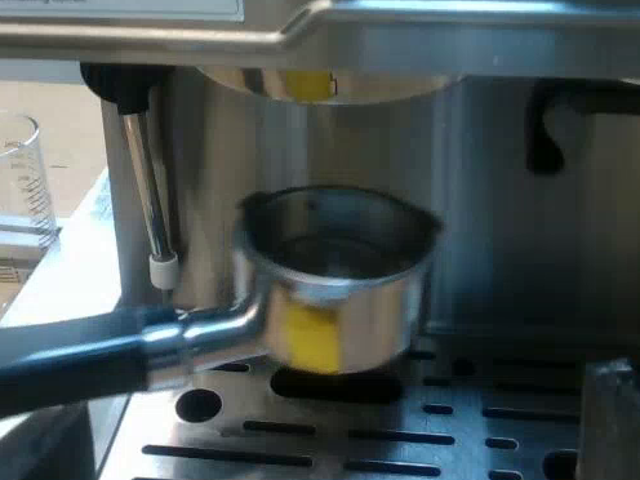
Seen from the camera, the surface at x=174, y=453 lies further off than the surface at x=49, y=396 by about 3.5 inches.
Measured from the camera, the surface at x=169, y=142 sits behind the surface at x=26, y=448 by 9.3 inches.
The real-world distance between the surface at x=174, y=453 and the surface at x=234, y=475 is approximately 1.1 inches.
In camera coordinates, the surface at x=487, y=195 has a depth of 12.7 inches.
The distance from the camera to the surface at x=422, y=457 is 11.7 inches.
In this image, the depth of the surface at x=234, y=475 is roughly 11.4 inches.
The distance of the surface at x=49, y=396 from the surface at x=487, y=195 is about 7.4 inches.
